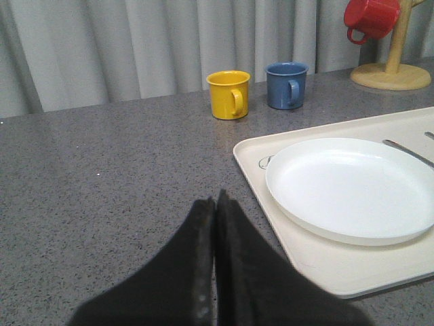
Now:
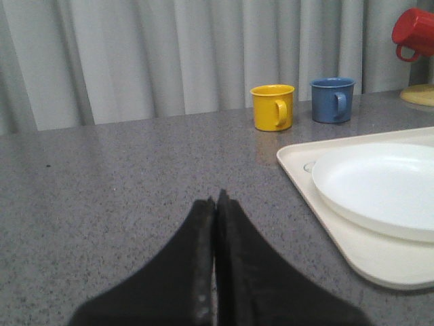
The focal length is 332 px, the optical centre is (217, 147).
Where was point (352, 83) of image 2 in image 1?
[305, 70]
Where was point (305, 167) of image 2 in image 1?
[260, 163]
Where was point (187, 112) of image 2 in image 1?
[142, 95]
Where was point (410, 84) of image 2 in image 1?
[360, 64]
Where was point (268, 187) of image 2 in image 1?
[225, 188]
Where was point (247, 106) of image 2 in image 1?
[205, 88]
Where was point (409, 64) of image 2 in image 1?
[359, 46]
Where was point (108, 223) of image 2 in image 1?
[66, 237]
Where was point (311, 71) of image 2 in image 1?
[267, 52]
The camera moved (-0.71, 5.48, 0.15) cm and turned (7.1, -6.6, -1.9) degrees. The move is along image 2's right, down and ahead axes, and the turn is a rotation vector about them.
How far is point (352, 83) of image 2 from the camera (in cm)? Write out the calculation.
Match in image 1: (305, 70)
Lens distortion: small
Corrected for the turn = (305, 70) rotated by (-7.1, 6.6, 1.9) degrees = (347, 114)
Disparity in y = 114 - 83 = 31 px
Pixels from centre = 114 - 147 = -33 px
Depth = (focal length · move down - pixels from centre · move ahead) / disparity = (332 · 5.48 - (-33) · 0.15) / 31 = (1819.36 - (-4.95)) / 31 = 1824.31 / 31 = 58.8 cm
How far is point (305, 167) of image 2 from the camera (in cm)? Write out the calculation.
Match in image 1: (260, 163)
Lens distortion: small
Corrected for the turn = (260, 163) rotated by (-7.1, 6.6, 1.9) degrees = (299, 208)
Disparity in y = 208 - 167 = 41 px
Pixels from centre = 208 - 147 = 61 px
Depth = (focal length · move down - pixels from centre · move ahead) / disparity = (332 · 5.48 - 61 · 0.15) / 41 = (1819.36 - 9.15) / 41 = 1810.21 / 41 = 44.2 cm
